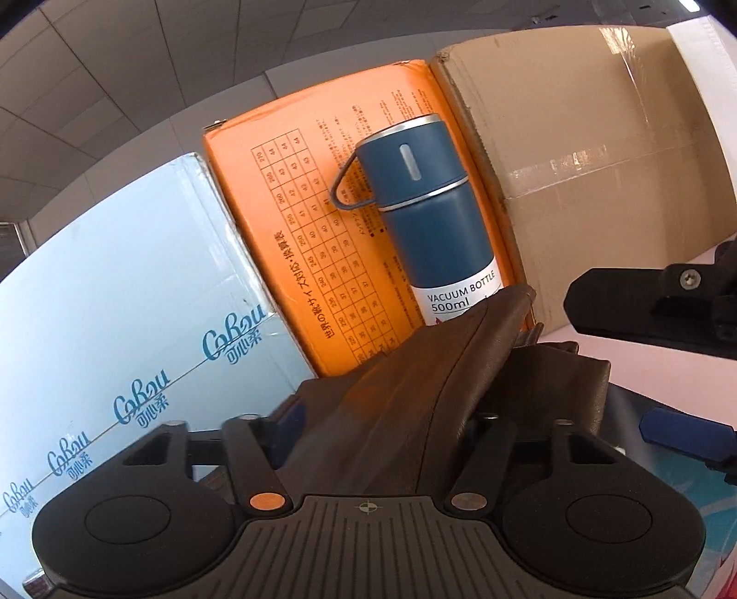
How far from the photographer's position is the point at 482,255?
8.62 inches

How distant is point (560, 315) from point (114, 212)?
0.39m

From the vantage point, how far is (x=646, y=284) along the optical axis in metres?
0.06

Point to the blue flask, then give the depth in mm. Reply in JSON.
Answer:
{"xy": [429, 221], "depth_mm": 207}

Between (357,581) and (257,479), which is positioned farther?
(257,479)

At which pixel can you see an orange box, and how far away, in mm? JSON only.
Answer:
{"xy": [295, 258], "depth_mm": 252}

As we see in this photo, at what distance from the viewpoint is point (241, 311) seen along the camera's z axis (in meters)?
0.24

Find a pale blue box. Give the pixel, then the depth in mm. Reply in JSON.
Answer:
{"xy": [115, 300], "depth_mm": 191}

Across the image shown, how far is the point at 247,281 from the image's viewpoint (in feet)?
0.79

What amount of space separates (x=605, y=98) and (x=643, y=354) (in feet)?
0.77

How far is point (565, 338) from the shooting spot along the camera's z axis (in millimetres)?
295

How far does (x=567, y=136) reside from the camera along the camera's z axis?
0.23 meters

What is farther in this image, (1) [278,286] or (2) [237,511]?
(1) [278,286]

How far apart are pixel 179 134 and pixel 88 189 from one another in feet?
4.11

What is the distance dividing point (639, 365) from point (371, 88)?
0.32 m

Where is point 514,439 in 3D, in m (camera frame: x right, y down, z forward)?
(0.039, 0.033, 0.083)

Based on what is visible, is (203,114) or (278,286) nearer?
(278,286)

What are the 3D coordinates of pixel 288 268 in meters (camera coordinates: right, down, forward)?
(-0.061, -0.037, 0.252)

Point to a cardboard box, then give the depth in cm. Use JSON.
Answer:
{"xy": [599, 175], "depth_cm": 24.3}

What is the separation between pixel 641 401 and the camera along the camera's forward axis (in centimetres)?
18.8

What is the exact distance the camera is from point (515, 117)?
0.23m

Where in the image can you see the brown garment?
[415,392]
